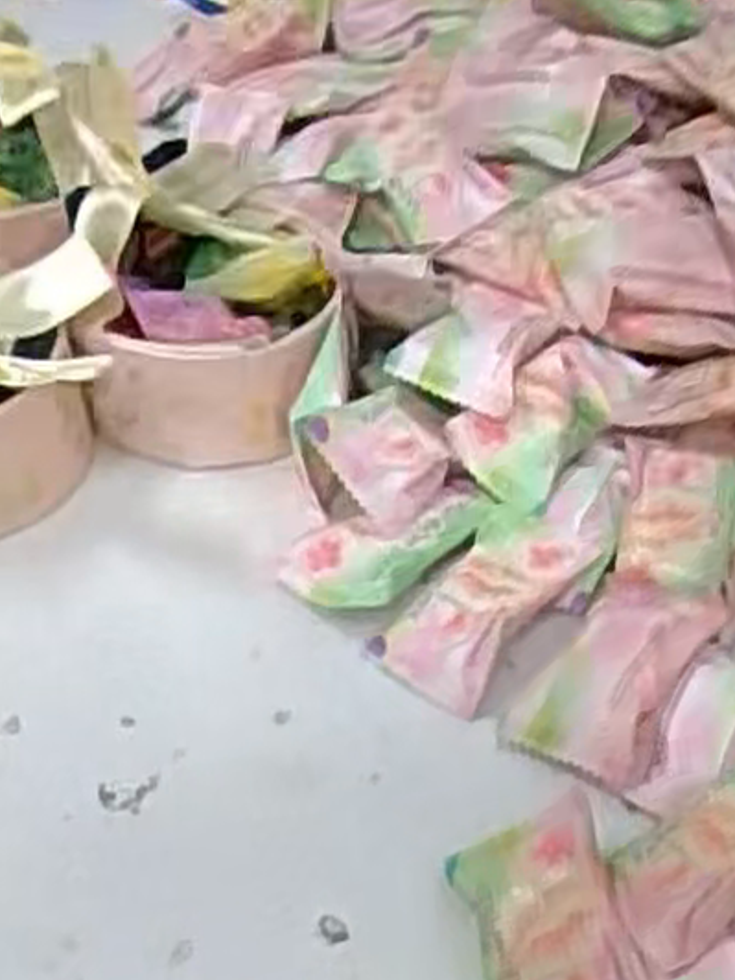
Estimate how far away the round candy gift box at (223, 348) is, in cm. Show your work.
Edges: (195, 203), (195, 471)
True size ≈ 7.8 cm
Size in pixels = 471 − 203 = 268 px
Focal length ≈ 1390 px
Distance = focal length × true size ÷ size in pixels = 1390 × 7.8 ÷ 268 = 40.5 cm
